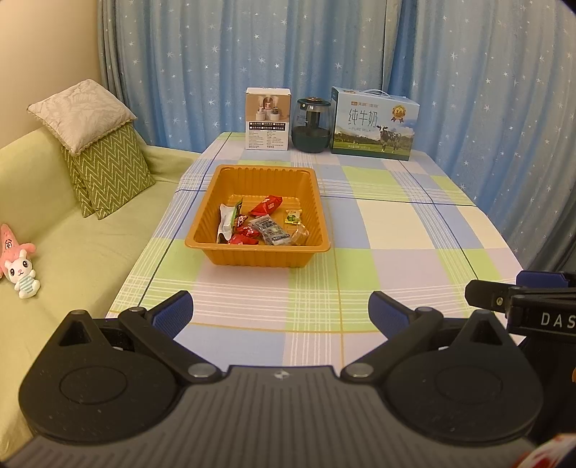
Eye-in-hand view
### which direction does the milk carton case located at [374, 125] need to be dragged to reach the orange plastic tray located at [252, 184], right or left? Return JSON.
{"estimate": "left"}

### Looking at this image, is the orange plastic tray located at [252, 184] narrow enough for a gripper whose fingers open to 8.8 cm? Return JSON.
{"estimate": false}

